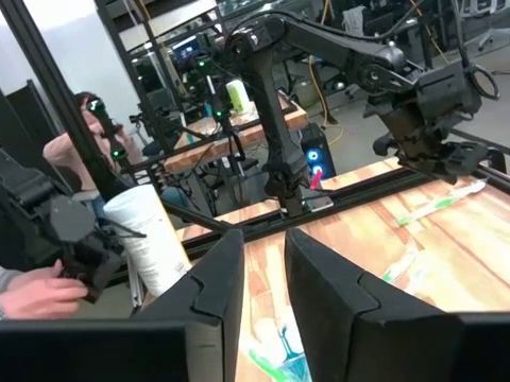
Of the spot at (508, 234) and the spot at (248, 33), the spot at (248, 33) is higher.
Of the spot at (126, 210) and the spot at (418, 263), the spot at (126, 210) is higher.
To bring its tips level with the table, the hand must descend 33.9 cm.
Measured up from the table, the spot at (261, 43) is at 37.8 cm.
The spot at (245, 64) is 35.3 cm above the table.
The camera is 39.9 cm above the table.
